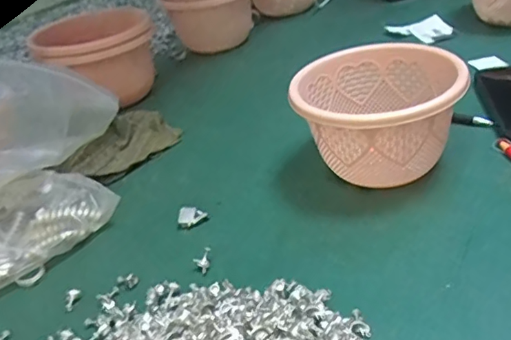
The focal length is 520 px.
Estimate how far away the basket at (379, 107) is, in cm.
46.2
